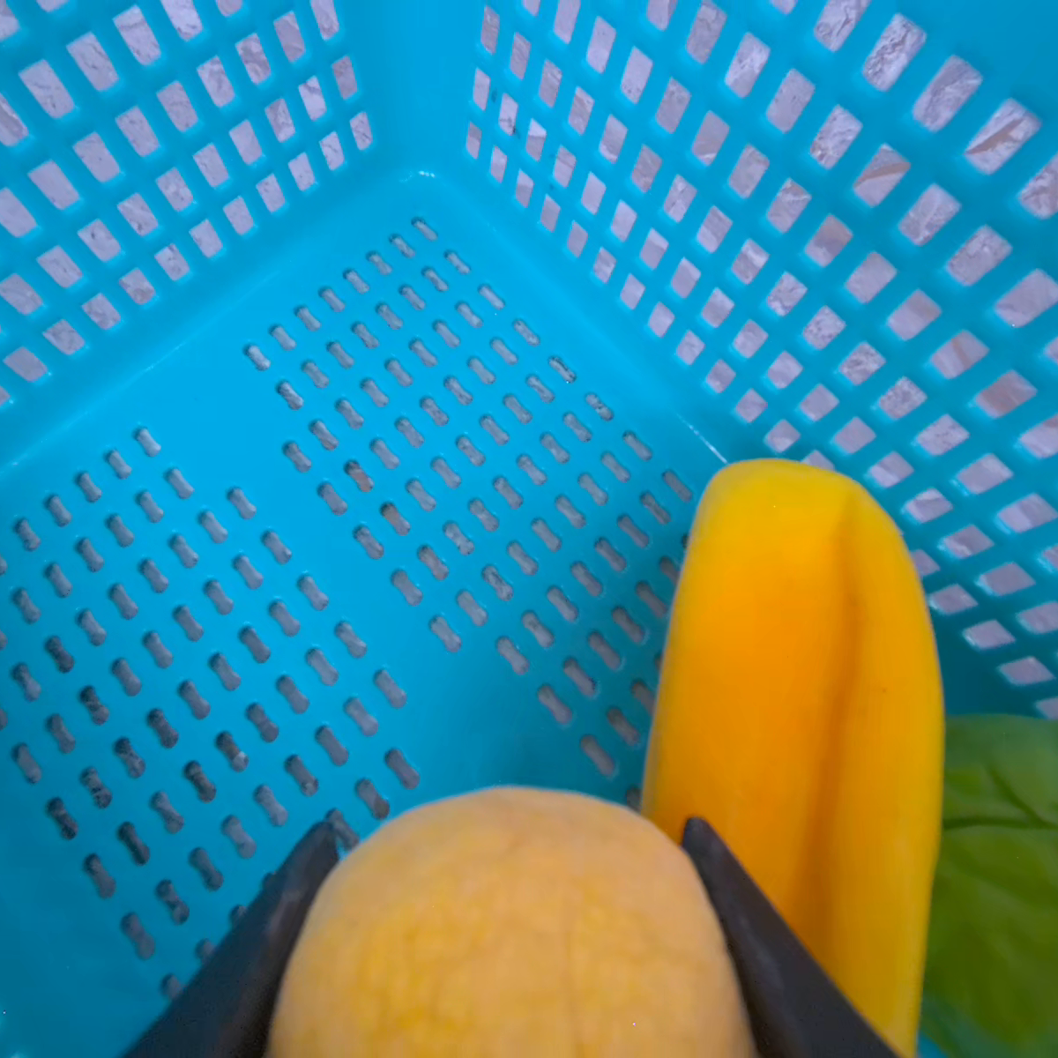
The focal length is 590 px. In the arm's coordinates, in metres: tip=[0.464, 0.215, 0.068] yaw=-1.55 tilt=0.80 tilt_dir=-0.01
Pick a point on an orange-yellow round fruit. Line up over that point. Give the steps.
Orange-yellow round fruit: pixel (505, 935)
Going straight down, the gripper lands at: (497, 854)
Gap right in the picture ≈ 0.000 m
Gap up in the picture ≈ -0.002 m
Picture right, in the arm's axes = (cos(yaw), sin(yaw)) = (cos(-1.55), sin(-1.55)) = (0.021, -1.000)
Picture up, in the arm's axes = (-sin(yaw), cos(yaw)) = (1.000, 0.021)
Move = gap right * picture right + gap up * picture up = 0.000 * (0.021, -1.000) + (-0.002) * (1.000, 0.021) = (-0.002, 0.000) m
Target = tip + move = (0.464, 0.215) + (-0.002, 0.000) = (0.462, 0.215) m
Distance to move = sqrt((-0.002)^2 + 0.000^2) = 0.002 m
Lined up before the move (within 0.02 m)? 0.002 < 0.02, so yes
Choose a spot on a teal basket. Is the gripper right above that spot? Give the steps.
Teal basket: pixel (203, 549)
Going straight down, the gripper lands at: (497, 854)
Gap right in the picture ≈ -0.076 m
Gap up in the picture ≈ 0.061 m
Picture right, in the arm's axes = (cos(yaw), sin(yaw)) = (cos(-1.55), sin(-1.55)) = (0.021, -1.000)
Picture up, in the arm's axes = (-sin(yaw), cos(yaw)) = (1.000, 0.021)
Move = gap right * picture right + gap up * picture up = -0.076 * (0.021, -1.000) + 0.061 * (1.000, 0.021) = (0.059, 0.077) m
Target = tip + move = (0.464, 0.215) + (0.059, 0.077) = (0.523, 0.292) m
Distance to move = sqrt(0.059^2 + 0.077^2) = 0.097 m
Lined up (within 0.02 m)? 0.097 >= 0.02, so no
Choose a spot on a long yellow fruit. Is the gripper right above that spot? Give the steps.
Long yellow fruit: pixel (789, 659)
Going straight down, the gripper lands at: (497, 854)
Gap right in the picture ≈ 0.052 m
Gap up in the picture ≈ 0.029 m
Picture right, in the arm's axes = (cos(yaw), sin(yaw)) = (cos(-1.55), sin(-1.55)) = (0.021, -1.000)
Picture up, in the arm's axes = (-sin(yaw), cos(yaw)) = (1.000, 0.021)
Move = gap right * picture right + gap up * picture up = 0.052 * (0.021, -1.000) + 0.029 * (1.000, 0.021) = (0.030, -0.051) m
Target = tip + move = (0.464, 0.215) + (0.030, -0.051) = (0.494, 0.164) m
Distance to move = sqrt(0.030^2 + (-0.051)^2) = 0.059 m
Lined up (within 0.02 m)? 0.059 >= 0.02, so no
